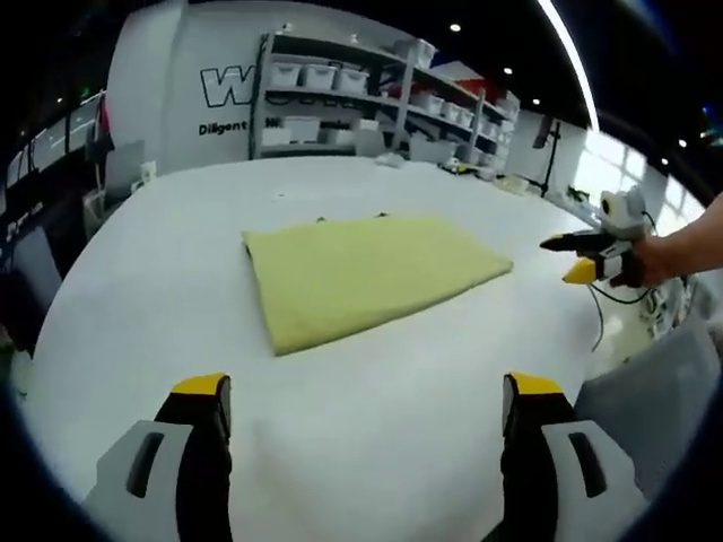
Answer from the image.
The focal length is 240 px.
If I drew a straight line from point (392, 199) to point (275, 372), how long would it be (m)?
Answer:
0.490 m.
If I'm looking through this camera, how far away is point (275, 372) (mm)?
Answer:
160 mm.
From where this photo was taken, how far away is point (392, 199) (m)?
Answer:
0.561 m.
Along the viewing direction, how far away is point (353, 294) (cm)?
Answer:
24.7 cm.
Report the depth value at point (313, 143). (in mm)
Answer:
2002 mm.
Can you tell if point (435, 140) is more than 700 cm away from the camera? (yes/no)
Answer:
No.
